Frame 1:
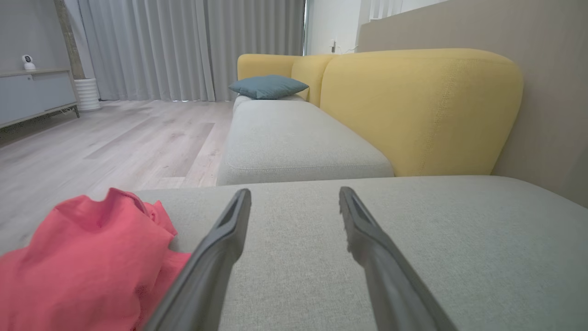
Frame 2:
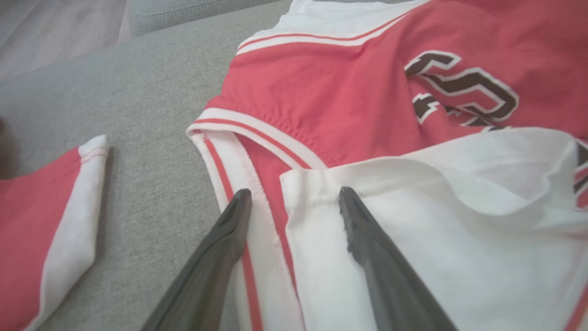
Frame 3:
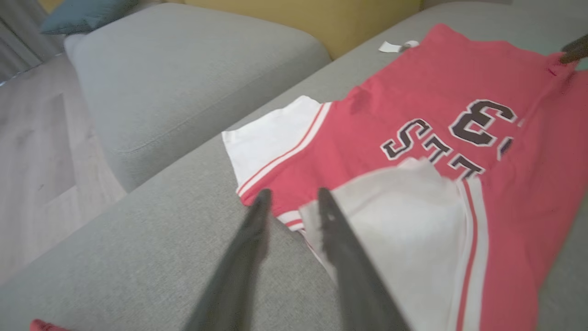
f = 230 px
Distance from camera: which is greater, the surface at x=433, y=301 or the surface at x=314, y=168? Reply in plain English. That's the surface at x=314, y=168.
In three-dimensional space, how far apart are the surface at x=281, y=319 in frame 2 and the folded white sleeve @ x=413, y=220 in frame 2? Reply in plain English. About 0.07 m apart.
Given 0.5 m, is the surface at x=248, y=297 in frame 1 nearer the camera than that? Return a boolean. true
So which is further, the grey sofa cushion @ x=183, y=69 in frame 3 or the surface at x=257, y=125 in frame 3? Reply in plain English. The grey sofa cushion @ x=183, y=69 in frame 3 sits farther back.
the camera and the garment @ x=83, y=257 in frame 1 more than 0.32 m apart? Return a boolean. false
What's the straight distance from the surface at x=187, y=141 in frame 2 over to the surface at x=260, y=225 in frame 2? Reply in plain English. The distance is about 0.07 m.
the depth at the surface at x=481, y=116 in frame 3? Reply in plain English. Roughly 0.23 m from the viewpoint.
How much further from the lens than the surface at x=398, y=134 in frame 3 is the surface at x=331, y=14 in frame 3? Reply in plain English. Looks like 0.31 m.
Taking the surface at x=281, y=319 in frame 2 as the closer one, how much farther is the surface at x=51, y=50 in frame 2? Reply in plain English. 0.95 m more distance.
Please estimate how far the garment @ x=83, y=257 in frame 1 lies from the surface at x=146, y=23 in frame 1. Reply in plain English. Estimated: 3.92 m.
